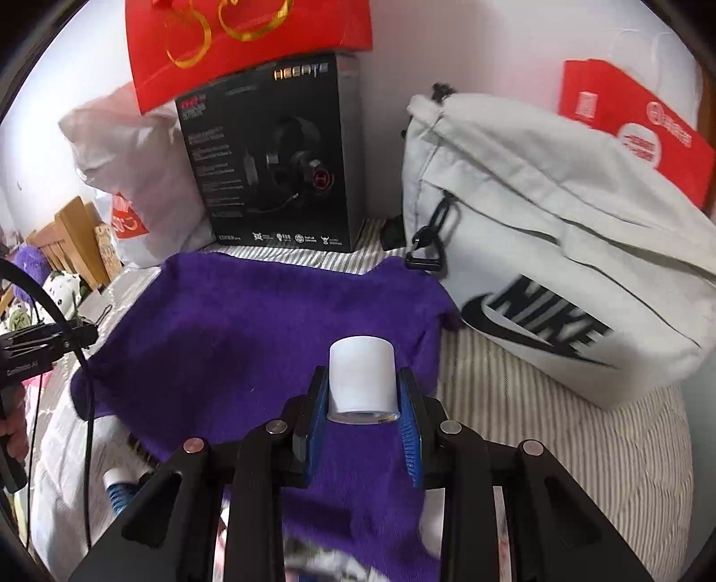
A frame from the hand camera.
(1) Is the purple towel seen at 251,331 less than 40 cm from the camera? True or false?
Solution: true
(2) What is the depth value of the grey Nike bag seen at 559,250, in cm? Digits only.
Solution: 15.1
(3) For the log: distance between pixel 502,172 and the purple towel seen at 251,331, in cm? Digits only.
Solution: 25.7
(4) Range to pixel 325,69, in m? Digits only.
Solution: 0.179
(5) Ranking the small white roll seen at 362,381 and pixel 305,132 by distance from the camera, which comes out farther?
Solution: pixel 305,132
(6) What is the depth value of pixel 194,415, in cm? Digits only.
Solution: 19.1
